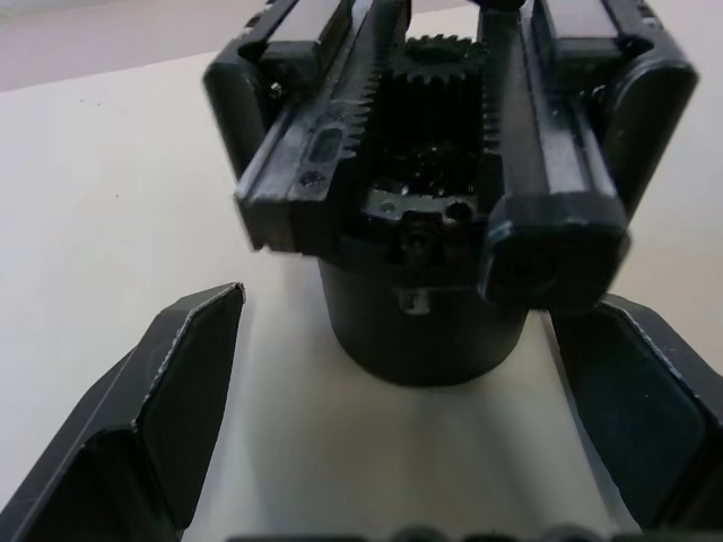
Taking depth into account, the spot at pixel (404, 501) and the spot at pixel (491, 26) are 8.3 centimetres apart.
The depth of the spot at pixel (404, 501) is 8.3 centimetres.
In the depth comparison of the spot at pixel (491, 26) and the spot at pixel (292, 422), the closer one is the spot at pixel (491, 26).
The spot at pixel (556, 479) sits 8.3 centimetres from the camera.
